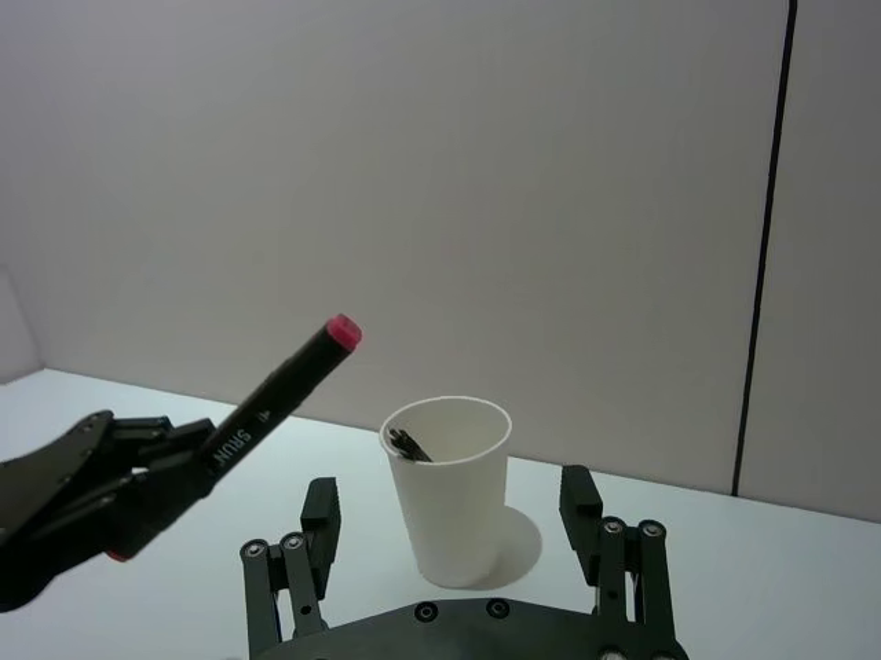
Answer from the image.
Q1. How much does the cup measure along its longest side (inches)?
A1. Best guess, 5.2 in.

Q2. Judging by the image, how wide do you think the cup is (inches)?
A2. Just about 2.8 in.

